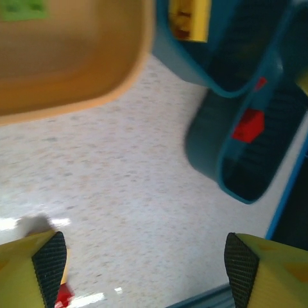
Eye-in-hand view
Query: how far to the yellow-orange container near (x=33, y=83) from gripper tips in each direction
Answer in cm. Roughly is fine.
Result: 9 cm to the left / 3 cm up / 13 cm forward
